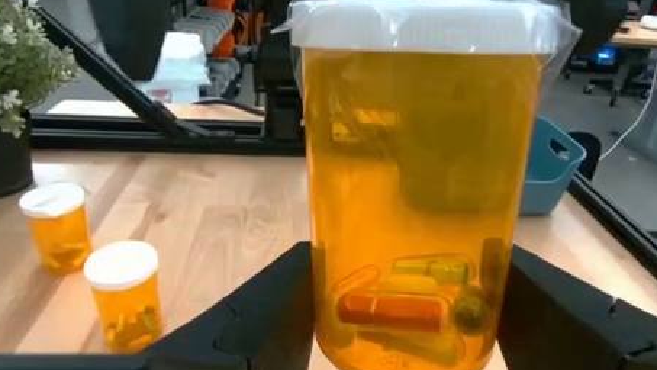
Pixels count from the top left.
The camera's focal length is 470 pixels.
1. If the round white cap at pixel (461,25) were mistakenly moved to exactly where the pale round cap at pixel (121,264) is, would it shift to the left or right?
left
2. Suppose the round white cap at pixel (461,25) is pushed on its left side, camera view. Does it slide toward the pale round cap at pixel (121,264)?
no
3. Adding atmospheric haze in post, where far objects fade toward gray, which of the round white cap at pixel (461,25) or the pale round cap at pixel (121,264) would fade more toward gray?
the pale round cap
